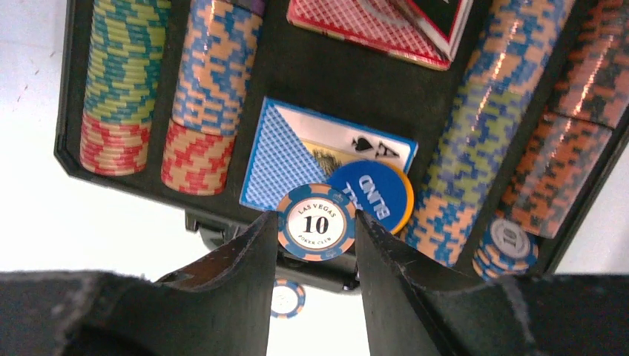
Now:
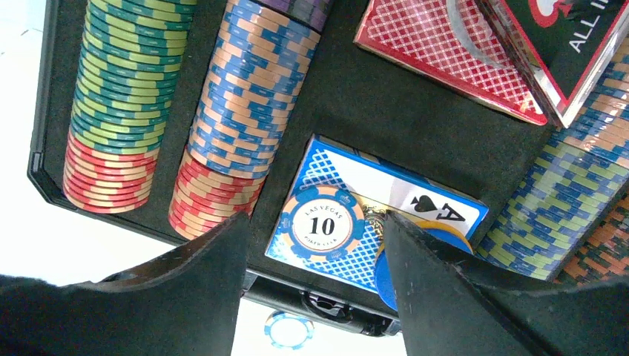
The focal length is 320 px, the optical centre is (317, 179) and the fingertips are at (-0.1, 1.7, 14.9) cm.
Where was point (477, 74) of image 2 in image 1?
[385, 33]
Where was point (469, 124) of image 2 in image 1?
[390, 77]
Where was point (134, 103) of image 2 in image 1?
[128, 83]
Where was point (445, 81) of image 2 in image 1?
[361, 42]
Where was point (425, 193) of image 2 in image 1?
[361, 135]
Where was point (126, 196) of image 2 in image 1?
[127, 161]
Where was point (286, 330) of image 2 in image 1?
[280, 298]
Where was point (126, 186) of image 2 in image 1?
[126, 152]
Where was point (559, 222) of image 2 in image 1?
[475, 147]
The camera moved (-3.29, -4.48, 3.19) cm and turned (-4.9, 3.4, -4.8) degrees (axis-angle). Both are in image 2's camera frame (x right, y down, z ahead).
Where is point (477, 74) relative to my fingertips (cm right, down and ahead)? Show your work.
Same point in image 1: (385, 33)
Lens distortion: small
With the camera's turn undone = (385, 33) rotated by (4.9, -3.4, 4.8) degrees = (381, 6)
Parallax in x = 381 - 477 = -96 px
Pixels from centre = 381 - 317 = 64 px
Depth = (focal length * move right - pixels from centre * move ahead) / parallax = (320 * (-3.29) - 64 * 3.19) / (-96) = (-1052.8 - 204.16) / (-96) = -1256.96 / (-96) = 13.1 cm
Right of the camera = (x - centre x) * depth / focal length = (477 - 317) * 13.1 / 320 = 6.5 cm
Down from the camera = (y - centre y) * depth / focal length = (74 - 179) * 13.1 / 320 = -4.3 cm
From the fingertips = (right, down, depth) - fingertips = (6.5, -4.3, 13.1) - (-0.1, 1.7, 14.9) = (6.6, -6.0, -1.8) cm
Between the fingers? no
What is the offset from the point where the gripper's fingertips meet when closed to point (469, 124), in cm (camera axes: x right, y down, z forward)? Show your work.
Same point in image 1: (390, 77)
Lens distortion: small
With the camera's turn undone = (390, 77) rotated by (4.9, -3.4, 4.8) degrees = (382, 53)
Parallax in x = 382 - 469 = -87 px
Pixels from centre = 382 - 317 = 65 px
Depth = (focal length * move right - pixels from centre * move ahead) / parallax = (320 * (-3.29) - 65 * 3.19) / (-87) = (-1052.8 - 207.35) / (-87) = -1260.15 / (-87) = 14.5 cm
Right of the camera = (x - centre x) * depth / focal length = (469 - 317) * 14.5 / 320 = 6.9 cm
Down from the camera = (y - centre y) * depth / focal length = (124 - 179) * 14.5 / 320 = -2.5 cm
From the fingertips = (right, down, depth) - fingertips = (6.9, -2.5, 14.5) - (-0.1, 1.7, 14.9) = (7.0, -4.2, -0.4) cm
Between the fingers? no
